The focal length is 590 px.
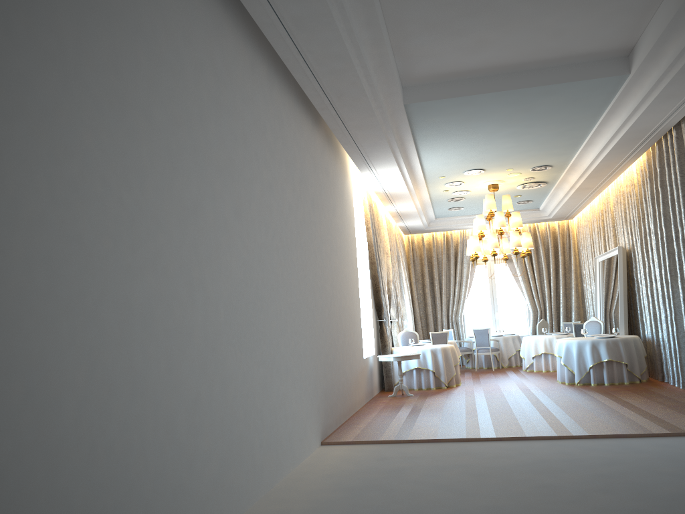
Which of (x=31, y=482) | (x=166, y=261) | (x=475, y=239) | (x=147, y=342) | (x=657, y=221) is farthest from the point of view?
(x=475, y=239)

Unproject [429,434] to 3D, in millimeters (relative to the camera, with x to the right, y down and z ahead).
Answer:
(1054, 2136, 7161)

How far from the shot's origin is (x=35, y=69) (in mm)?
2673

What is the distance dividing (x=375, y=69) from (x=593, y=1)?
2381 millimetres

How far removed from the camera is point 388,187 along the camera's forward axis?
11.8 m

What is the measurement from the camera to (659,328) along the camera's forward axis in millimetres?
10779

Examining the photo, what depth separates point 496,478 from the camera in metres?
5.12

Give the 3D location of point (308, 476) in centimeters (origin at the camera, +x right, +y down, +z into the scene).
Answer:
(-32, 208, 561)

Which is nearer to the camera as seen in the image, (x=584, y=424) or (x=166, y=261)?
(x=166, y=261)

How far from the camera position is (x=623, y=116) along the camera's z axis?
883 centimetres

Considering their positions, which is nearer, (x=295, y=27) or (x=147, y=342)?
(x=147, y=342)

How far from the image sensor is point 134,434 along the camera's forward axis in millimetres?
3205

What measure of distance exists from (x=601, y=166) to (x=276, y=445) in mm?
8678

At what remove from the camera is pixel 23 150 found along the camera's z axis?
2.55m

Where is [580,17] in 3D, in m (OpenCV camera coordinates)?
(2.62, -2.64, 6.52)

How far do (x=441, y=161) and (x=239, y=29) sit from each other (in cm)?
639

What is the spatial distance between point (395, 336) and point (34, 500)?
12.4 meters

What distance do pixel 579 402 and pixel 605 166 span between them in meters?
4.81

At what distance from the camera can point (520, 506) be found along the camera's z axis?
14.2ft

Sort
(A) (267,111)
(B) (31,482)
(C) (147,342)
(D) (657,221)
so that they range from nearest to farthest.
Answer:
1. (B) (31,482)
2. (C) (147,342)
3. (A) (267,111)
4. (D) (657,221)

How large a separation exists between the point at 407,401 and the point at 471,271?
28.1ft

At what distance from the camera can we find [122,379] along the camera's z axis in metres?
3.14

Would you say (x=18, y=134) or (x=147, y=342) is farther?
(x=147, y=342)
